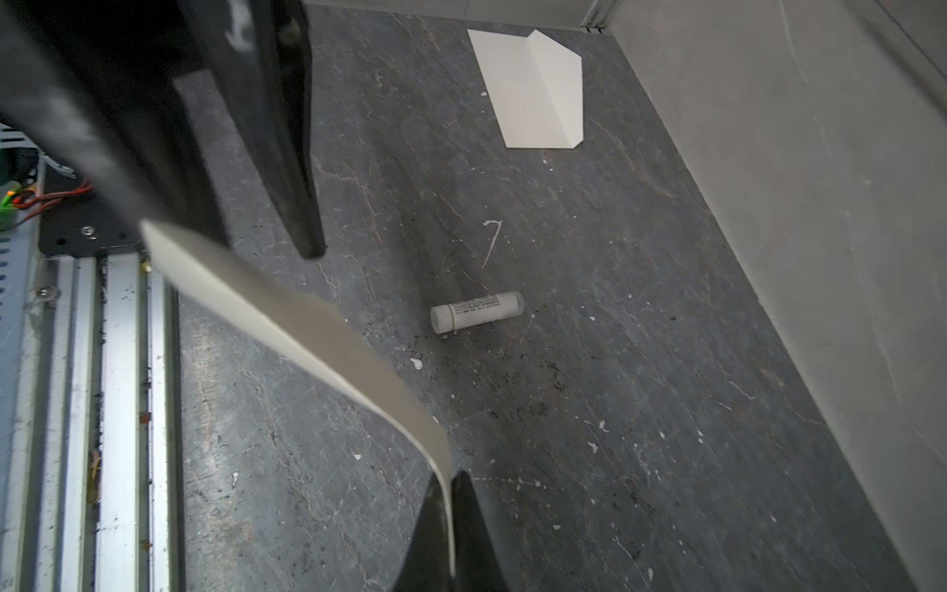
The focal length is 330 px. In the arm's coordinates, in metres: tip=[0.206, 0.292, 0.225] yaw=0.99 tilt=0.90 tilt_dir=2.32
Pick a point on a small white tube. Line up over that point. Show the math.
Small white tube: at (477, 309)
Where the gripper would land: (448, 486)
Gap right in the picture: about 0.085 m
Gap up in the picture: about 0.126 m
Picture right, in the arm's axes = (cos(yaw), sin(yaw)) = (cos(0.99), sin(0.99)) = (0.549, 0.836)
Picture up, in the arm's axes = (-sin(yaw), cos(yaw)) = (-0.836, 0.549)
Move = gap right * picture right + gap up * picture up = 0.085 * (0.549, 0.836) + 0.126 * (-0.836, 0.549) = (-0.059, 0.140) m
New position = tip + move = (0.206, 0.292) + (-0.059, 0.140) = (0.147, 0.432) m
Distance to move = sqrt((-0.059)^2 + 0.140^2) = 0.152 m
Lined up before moving (within 0.02 m)? 0.152 >= 0.02, so no
